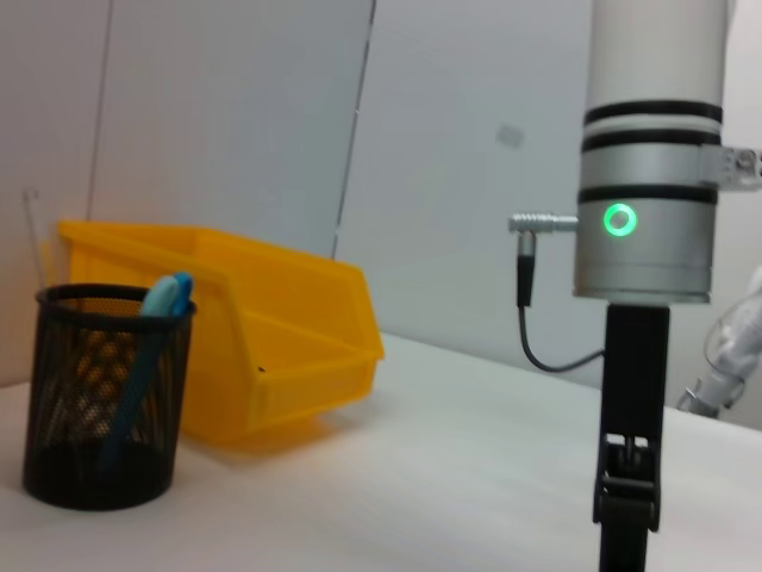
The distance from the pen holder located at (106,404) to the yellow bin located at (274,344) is 23 centimeters.
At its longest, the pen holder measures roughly 13 centimeters.
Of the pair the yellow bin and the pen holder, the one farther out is the yellow bin.
